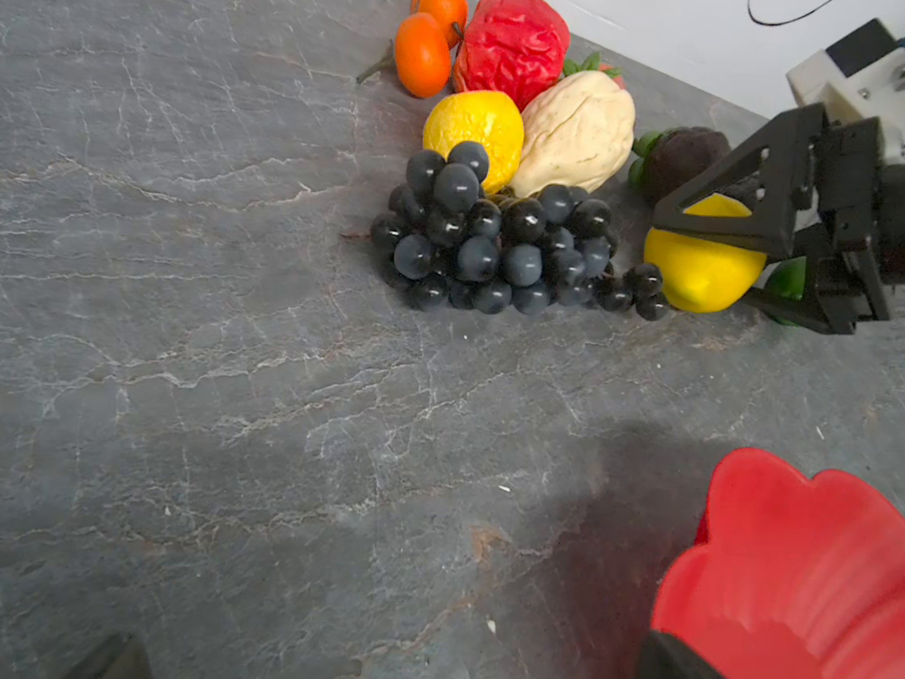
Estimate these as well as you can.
[request] Ignoring left and right, is the fruit bowl at (x=812, y=599) up or down from the lemon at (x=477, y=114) in the picture?
[reply] Down.
[request] Do the jaws appear to the right of the lemon?
[reply] No.
[request] what side of the gripper is the fruit bowl at (x=812, y=599) on, horizontally speaking, in this image?
[reply] Right.
[request] Picture the gripper moving 20 centimeters forward the way it points: would its fingertips end up past the lemon?
[reply] No.
